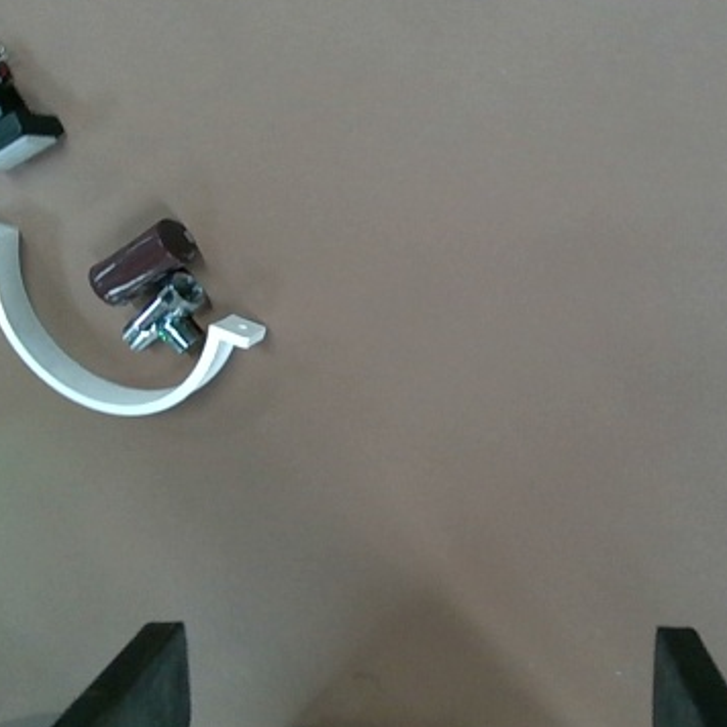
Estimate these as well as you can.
Operator: Give the along-axis distance from the fingertip plane to the white curved clip.
Robot: about 30.9 centimeters
Operator: How far across, left or right, is the white curved clip from the jaws?
Robot: 13.2 centimeters left
Operator: In the hand cam, gripper up or down to aim squarely at the white curved clip?
Robot: up
